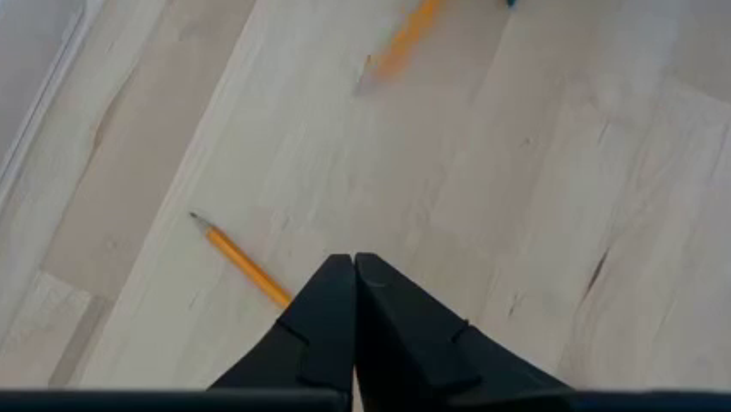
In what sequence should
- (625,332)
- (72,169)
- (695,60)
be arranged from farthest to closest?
(695,60) → (625,332) → (72,169)

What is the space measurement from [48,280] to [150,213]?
0.066 meters

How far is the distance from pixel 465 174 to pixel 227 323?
0.514 feet

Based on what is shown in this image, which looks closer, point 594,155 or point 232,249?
point 232,249

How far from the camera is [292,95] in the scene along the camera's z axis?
315 mm

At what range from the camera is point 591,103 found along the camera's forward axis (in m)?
0.338

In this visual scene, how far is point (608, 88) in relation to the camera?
0.340 meters

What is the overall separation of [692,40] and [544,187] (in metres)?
0.130

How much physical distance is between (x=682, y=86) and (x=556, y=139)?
8.3cm

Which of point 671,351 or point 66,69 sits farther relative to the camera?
point 671,351

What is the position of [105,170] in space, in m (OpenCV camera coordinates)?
(-0.146, -0.020, 0.296)

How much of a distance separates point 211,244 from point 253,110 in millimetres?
79

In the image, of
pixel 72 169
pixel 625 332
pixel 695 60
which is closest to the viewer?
pixel 72 169

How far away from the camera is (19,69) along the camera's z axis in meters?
0.296

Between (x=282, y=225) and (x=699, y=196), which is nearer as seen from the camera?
(x=282, y=225)

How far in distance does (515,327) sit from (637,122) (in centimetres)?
13.9

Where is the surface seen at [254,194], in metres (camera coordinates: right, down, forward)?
(-0.062, -0.006, 0.306)

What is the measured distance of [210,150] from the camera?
12.02 inches

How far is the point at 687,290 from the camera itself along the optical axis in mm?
332

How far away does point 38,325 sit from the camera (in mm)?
283

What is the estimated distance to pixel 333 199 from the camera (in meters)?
0.312

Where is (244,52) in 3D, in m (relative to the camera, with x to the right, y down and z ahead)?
(-0.070, -0.089, 0.314)

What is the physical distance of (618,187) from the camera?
0.334m
